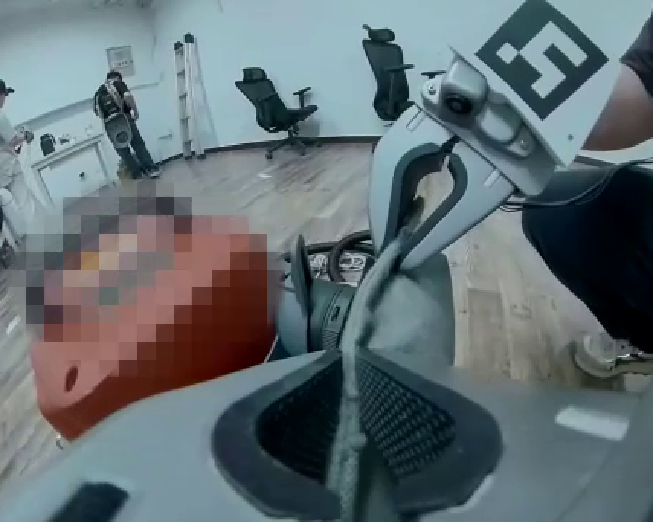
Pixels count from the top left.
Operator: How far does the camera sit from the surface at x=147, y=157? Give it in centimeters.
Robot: 263.1 centimeters.
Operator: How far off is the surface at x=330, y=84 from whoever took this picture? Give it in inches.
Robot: 84.2 inches.
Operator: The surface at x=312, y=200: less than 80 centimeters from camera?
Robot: No.
